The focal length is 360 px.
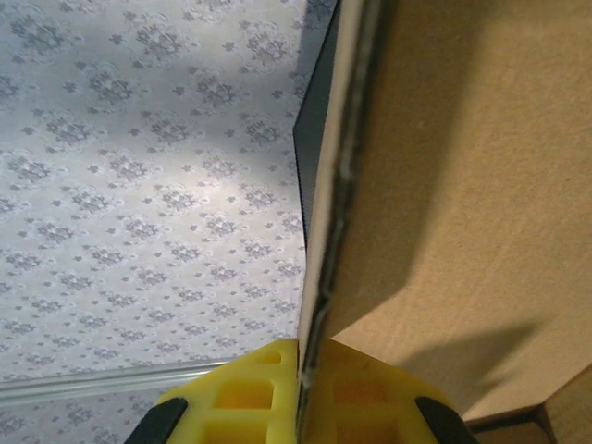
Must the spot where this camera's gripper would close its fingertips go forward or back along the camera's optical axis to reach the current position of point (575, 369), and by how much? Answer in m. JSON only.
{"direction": "forward", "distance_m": 0.072}

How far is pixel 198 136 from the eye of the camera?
51.2 cm

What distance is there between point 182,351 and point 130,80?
0.615m

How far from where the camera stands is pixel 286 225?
0.643 metres

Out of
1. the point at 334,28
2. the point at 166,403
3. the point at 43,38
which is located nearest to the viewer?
the point at 166,403

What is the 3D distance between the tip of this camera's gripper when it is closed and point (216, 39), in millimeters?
442

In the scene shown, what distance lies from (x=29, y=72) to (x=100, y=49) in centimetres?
9.1

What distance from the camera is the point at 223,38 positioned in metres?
0.439

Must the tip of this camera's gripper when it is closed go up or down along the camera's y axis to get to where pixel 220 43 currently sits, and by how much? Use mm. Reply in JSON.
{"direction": "up", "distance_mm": 255}

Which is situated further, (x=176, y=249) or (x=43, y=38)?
(x=176, y=249)

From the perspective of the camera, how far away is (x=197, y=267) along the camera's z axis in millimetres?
674

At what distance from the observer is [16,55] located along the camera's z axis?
41.4cm

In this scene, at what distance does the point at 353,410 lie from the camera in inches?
2.40

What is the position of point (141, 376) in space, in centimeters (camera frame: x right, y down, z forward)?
(-36.5, 36.1, 84.1)

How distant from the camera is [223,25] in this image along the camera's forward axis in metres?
0.429

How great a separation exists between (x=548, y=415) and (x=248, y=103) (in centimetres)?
45.1

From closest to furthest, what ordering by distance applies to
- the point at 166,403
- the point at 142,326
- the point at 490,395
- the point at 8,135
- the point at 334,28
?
the point at 166,403 < the point at 490,395 < the point at 334,28 < the point at 8,135 < the point at 142,326

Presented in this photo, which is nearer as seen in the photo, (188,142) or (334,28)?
(334,28)

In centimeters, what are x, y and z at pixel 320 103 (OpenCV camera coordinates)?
(2.1, -11.0, 33.4)

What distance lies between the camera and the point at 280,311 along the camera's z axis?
79.7 centimetres

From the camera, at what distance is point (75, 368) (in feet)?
2.643

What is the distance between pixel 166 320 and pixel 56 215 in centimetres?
31.2

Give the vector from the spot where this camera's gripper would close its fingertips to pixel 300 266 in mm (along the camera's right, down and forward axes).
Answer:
(5, 53, 624)

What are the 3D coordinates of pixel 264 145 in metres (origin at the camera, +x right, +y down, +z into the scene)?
(-0.049, -0.114, 0.538)

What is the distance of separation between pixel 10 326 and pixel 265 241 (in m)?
0.520

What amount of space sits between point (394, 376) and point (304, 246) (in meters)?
0.613

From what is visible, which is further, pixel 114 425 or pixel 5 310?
pixel 114 425
